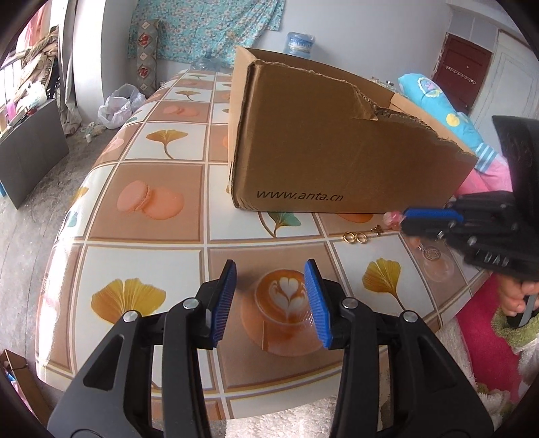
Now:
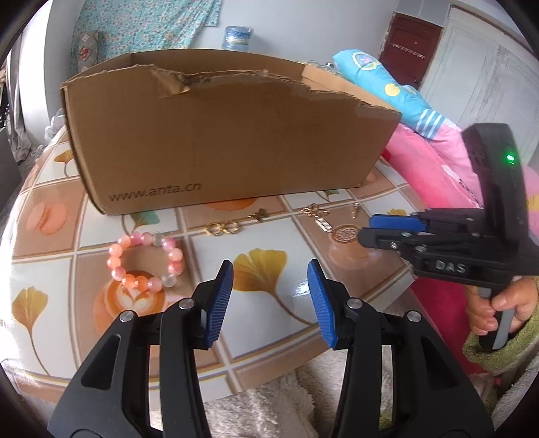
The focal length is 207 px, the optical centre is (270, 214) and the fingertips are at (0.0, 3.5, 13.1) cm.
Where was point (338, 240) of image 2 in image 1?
[427, 257]
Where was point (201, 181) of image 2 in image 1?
[345, 194]
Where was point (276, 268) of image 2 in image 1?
[395, 276]
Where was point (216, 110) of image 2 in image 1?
[383, 140]
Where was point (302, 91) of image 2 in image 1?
[433, 137]
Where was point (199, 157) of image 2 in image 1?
[354, 174]
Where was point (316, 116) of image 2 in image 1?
[433, 157]
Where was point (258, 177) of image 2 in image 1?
[382, 197]
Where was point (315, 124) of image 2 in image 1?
[431, 162]
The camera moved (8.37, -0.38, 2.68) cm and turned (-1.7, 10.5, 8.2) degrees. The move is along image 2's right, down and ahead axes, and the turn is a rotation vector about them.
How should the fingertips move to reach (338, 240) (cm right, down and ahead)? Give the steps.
In image 1: (427, 257)
Lens distortion: too large to triangulate
Depth by eye: about 18.4 cm
Right of the camera: about 6.2 cm
Down from the camera: about 2.4 cm
Offset = (right, down, depth) - fingertips = (6.2, 2.4, 18.4) - (0.0, 3.5, 13.1) = (6.2, -1.1, 5.3) cm
Between the fingers? no
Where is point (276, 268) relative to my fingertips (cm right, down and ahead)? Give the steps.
In image 1: (395, 276)
Lens distortion: too large to triangulate
Depth by eye: about 15.0 cm
Right of the camera = (x - centre x) * depth / focal length = (276 - 270) * 15.0 / 207 = 0.4 cm
Down from the camera = (y - centre y) * depth / focal length = (268 - 214) * 15.0 / 207 = 3.9 cm
Offset = (right, down, depth) - fingertips = (0.4, 3.9, 15.0) - (0.0, 3.5, 13.1) = (0.4, 0.4, 1.9) cm
Between the fingers? no
